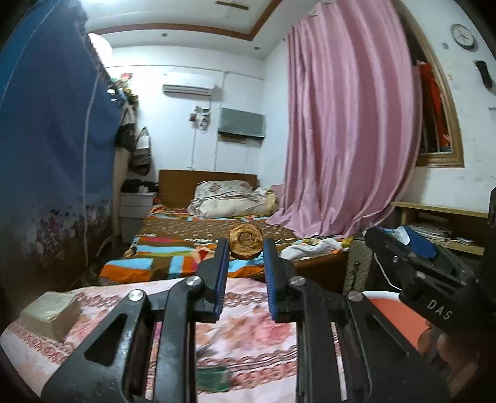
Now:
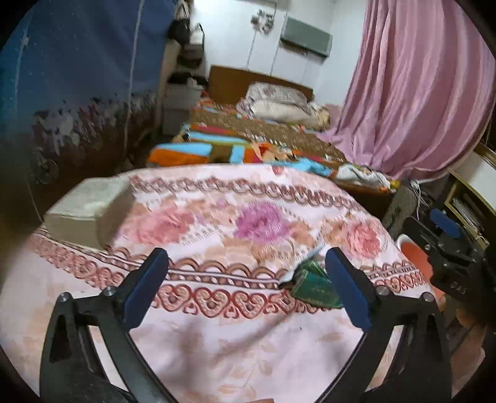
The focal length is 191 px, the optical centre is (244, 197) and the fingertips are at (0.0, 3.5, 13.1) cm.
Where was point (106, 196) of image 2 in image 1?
[59, 307]
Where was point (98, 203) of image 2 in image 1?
[53, 311]
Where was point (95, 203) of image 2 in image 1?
[51, 311]
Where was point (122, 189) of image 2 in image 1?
[70, 303]
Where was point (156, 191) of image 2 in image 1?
[96, 305]
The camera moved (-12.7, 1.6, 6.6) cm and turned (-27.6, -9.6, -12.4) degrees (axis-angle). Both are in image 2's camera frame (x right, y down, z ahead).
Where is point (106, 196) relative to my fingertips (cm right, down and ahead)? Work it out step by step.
Same point in image 1: (59, 307)
Lens distortion: too large to triangulate
Estimated depth ≈ 19.0 cm
Right of the camera ≈ -17.0 cm
Down from the camera ≈ -0.1 cm
From the fingertips = (right, down, depth) - fingertips = (-17.0, -0.1, 19.0) - (0.0, 3.5, 13.1) = (-17.0, -3.6, 5.9) cm
If I closed now, would that point be between the fingertips? no
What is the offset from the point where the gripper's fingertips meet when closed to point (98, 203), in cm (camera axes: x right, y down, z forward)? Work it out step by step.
Same point in image 1: (53, 311)
Lens distortion: too large to triangulate
Estimated depth ≈ 16.9 cm
Right of the camera ≈ -16.6 cm
Down from the camera ≈ 0.6 cm
From the fingertips = (right, down, depth) - fingertips = (-16.6, 0.6, 16.9) - (0.0, 3.5, 13.1) = (-16.6, -2.9, 3.8) cm
If I closed now, would that point be between the fingertips? no
